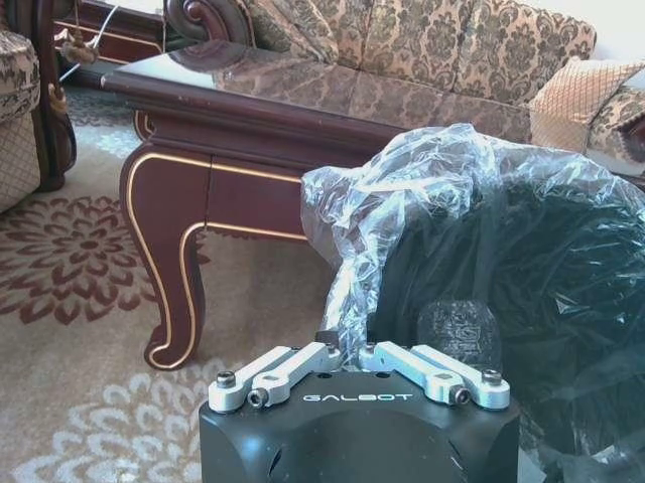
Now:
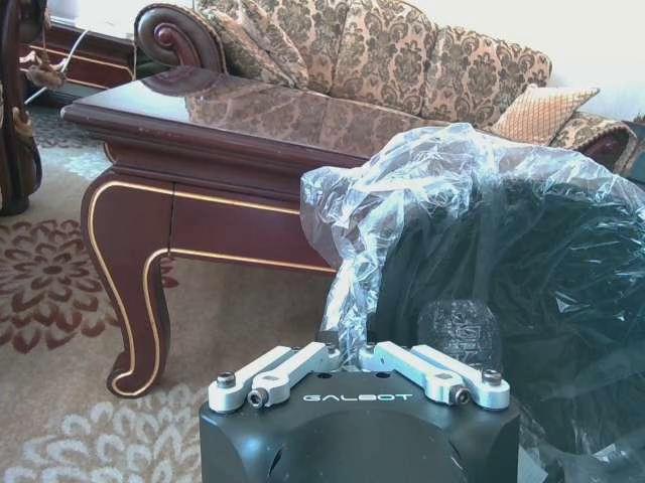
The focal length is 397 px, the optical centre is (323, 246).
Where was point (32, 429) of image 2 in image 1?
[76, 396]
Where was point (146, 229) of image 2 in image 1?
[183, 203]
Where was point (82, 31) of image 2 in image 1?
[112, 7]
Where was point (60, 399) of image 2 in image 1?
[101, 369]
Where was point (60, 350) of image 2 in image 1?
[99, 322]
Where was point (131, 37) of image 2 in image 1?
[160, 13]
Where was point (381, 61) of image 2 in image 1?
[413, 35]
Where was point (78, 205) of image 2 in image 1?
[113, 181]
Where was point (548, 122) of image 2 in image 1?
[591, 97]
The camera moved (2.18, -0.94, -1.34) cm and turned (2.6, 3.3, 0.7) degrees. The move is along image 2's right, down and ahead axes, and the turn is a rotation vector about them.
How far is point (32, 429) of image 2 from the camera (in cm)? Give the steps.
Same point in image 1: (76, 396)
Lens distortion: small
Corrected for the turn = (76, 396) rotated by (-2.6, -3.3, -0.7) degrees = (40, 427)
Shift in x = 40 - 32 = 8 px, too small to triangulate
Depth ≈ 59.7 cm
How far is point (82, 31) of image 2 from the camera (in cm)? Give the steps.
Same point in image 1: (112, 7)
Lens distortion: small
Corrected for the turn = (112, 7) rotated by (-2.6, -3.3, -0.7) degrees = (85, 26)
Shift in y = 26 - 31 = -5 px, too small to triangulate
Depth ≈ 139.7 cm
